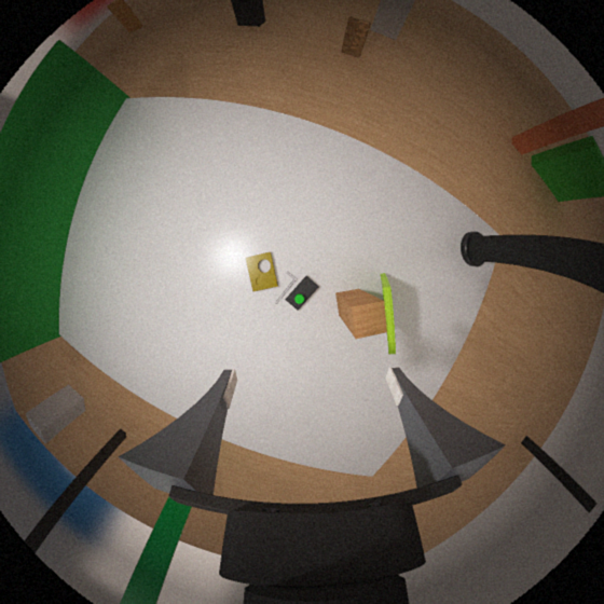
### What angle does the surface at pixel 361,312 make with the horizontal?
1 degree

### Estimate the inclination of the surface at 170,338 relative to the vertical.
90 degrees

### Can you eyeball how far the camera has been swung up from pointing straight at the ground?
10 degrees

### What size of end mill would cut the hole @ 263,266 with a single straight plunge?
27 mm

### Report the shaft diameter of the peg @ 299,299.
18 mm

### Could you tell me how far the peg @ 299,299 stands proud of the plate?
15 mm

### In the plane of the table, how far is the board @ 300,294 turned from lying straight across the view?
48 degrees

